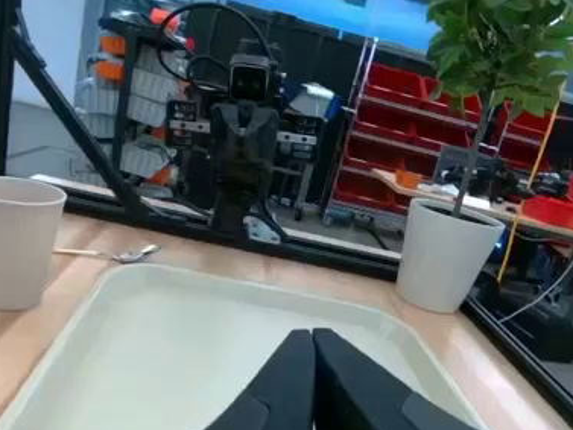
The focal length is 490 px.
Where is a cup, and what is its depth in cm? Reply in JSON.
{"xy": [34, 218], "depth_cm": 40.3}
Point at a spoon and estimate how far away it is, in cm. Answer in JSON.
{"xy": [152, 248], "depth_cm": 63.7}
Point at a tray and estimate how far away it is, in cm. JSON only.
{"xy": [164, 344], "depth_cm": 44.1}
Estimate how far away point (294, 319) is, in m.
0.55
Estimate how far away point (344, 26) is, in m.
4.11
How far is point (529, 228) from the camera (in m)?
2.26
